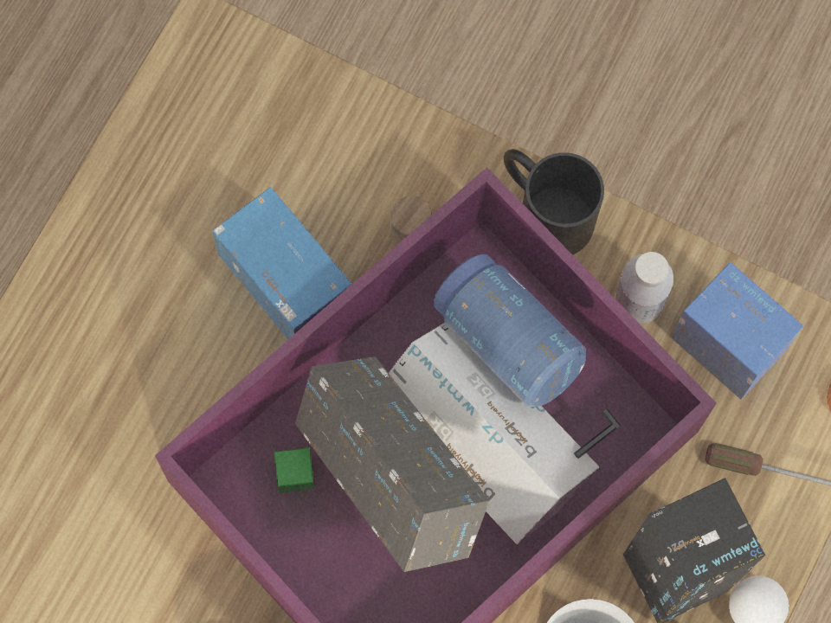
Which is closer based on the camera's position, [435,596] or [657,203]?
[435,596]

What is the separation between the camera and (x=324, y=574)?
6.624 feet

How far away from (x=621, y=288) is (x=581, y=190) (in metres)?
0.122

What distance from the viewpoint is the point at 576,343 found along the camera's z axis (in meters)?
1.947

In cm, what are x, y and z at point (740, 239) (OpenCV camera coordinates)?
(43.0, -9.6, 289.5)

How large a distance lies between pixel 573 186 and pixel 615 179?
32.27 inches

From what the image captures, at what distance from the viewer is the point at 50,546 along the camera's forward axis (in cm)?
202.6

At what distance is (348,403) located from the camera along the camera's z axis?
1.913 meters

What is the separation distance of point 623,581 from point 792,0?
1.220 metres

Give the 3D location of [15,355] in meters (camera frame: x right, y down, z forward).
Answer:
(-0.379, 0.041, 2.074)

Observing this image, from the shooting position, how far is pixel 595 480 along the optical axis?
204.5 centimetres

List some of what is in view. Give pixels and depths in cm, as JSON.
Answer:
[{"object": "box", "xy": [492, 432], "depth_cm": 195.4}, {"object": "jar", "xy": [510, 330], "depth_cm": 194.4}]

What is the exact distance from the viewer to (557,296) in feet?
6.838

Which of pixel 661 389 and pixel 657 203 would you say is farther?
pixel 657 203

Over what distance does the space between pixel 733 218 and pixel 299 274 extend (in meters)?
1.036

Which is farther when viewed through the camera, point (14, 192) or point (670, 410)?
point (14, 192)

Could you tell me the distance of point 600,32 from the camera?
297.2 centimetres

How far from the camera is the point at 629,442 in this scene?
6.744 ft
